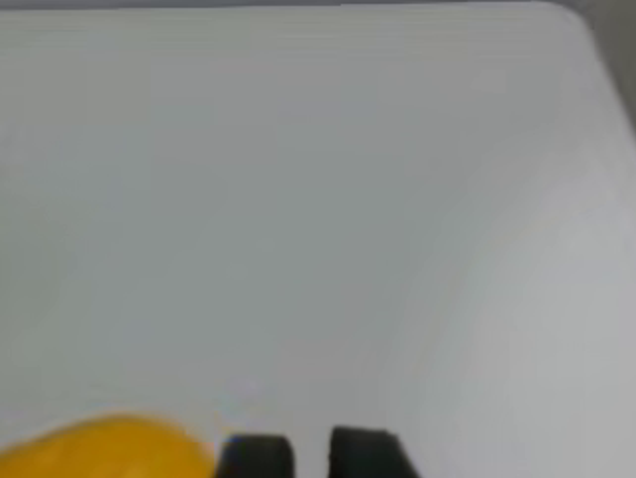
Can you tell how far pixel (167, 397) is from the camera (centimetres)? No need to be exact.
50 centimetres

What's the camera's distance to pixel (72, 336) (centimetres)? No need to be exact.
52 centimetres

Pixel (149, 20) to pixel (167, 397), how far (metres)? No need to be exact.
0.28 metres

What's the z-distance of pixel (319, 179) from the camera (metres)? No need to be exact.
0.60 metres

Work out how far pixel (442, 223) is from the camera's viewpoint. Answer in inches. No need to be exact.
23 inches

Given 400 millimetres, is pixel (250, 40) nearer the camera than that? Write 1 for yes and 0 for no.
0

